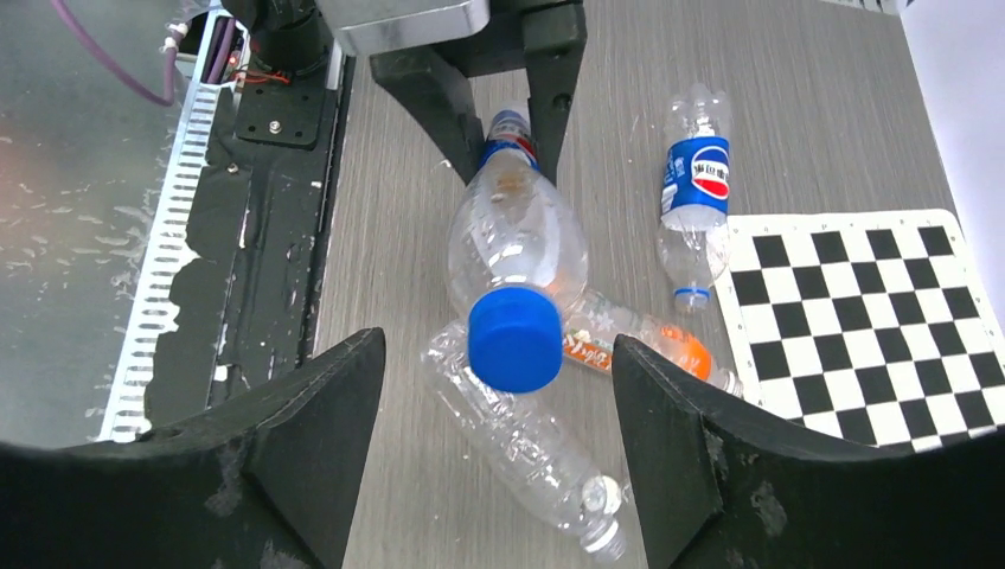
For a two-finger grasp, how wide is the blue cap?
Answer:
The blue cap: about 2.9 centimeters.
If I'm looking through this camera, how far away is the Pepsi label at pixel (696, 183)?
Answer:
47.3 centimeters, roughly.
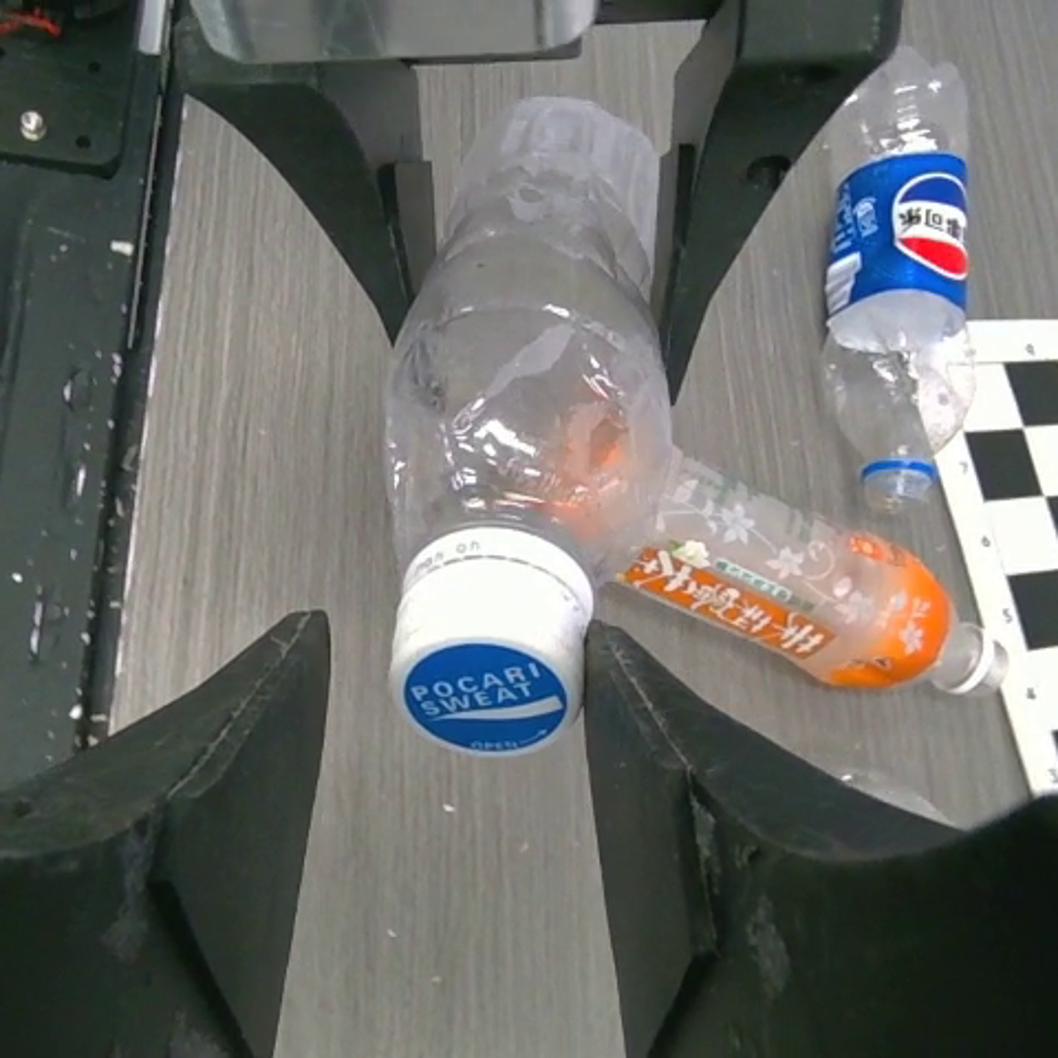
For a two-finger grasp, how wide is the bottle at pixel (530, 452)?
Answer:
The bottle at pixel (530, 452): about 5.3 centimeters.
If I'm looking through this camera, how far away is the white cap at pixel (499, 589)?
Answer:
13.4 centimeters, roughly.
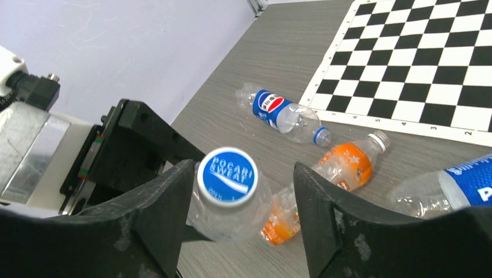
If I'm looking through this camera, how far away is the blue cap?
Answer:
11.7 centimeters, roughly.
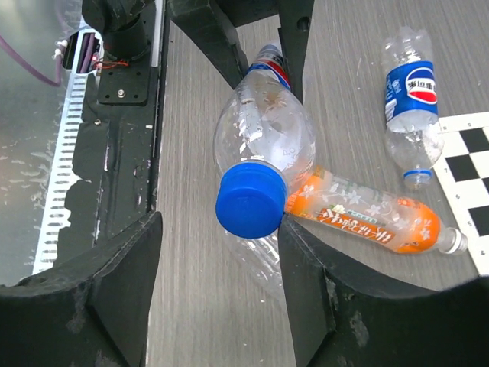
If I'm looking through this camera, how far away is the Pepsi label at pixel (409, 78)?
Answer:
42.7 centimeters, roughly.
